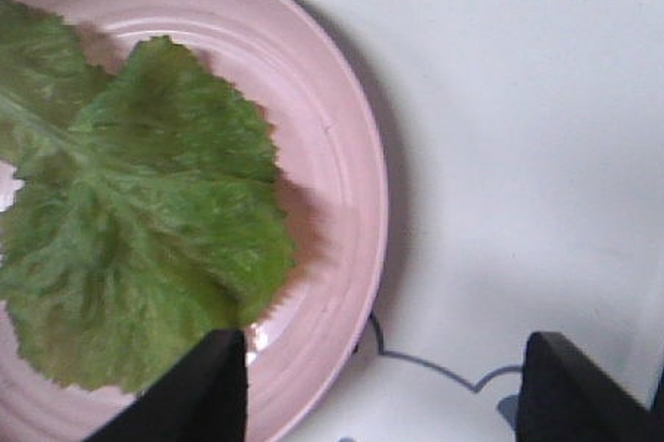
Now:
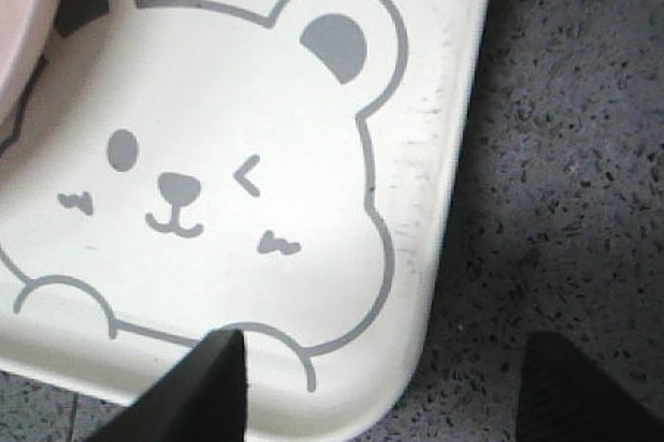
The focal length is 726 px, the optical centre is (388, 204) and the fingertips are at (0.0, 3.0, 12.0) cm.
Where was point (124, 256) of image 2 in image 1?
out of view
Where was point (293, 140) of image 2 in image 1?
out of view
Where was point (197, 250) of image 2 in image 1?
out of view
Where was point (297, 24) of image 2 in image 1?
[495, 395]
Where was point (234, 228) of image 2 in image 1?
out of view
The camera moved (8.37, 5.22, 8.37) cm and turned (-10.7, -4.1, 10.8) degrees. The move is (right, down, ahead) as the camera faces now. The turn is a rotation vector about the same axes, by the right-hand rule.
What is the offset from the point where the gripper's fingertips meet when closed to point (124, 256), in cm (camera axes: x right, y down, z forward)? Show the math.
Same point in image 1: out of view, so can't triangulate
Depth by eye ≈ 18.7 cm
Right of the camera = (x − centre x) × depth ÷ focal length = (124 − 388) × 18.7 ÷ 726 = -6.8 cm
Down from the camera = (y − centre y) × depth ÷ focal length = (256 − 204) × 18.7 ÷ 726 = 1.3 cm
Offset = (right, down, depth) − fingertips = (-6.8, 1.3, 18.7) − (0.0, 3.0, 12.0) = (-6.8, -1.7, 6.7) cm
Between the fingers? no
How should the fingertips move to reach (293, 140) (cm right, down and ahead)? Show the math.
Same point in image 1: out of view, so can't triangulate
Depth by eye ≈ 17.4 cm
Right of the camera = (x − centre x) × depth ÷ focal length = (293 − 388) × 17.4 ÷ 726 = -2.3 cm
Down from the camera = (y − centre y) × depth ÷ focal length = (140 − 204) × 17.4 ÷ 726 = -1.5 cm
Offset = (right, down, depth) − fingertips = (-2.3, -1.5, 17.4) − (0.0, 3.0, 12.0) = (-2.3, -4.5, 5.4) cm
Between the fingers? no
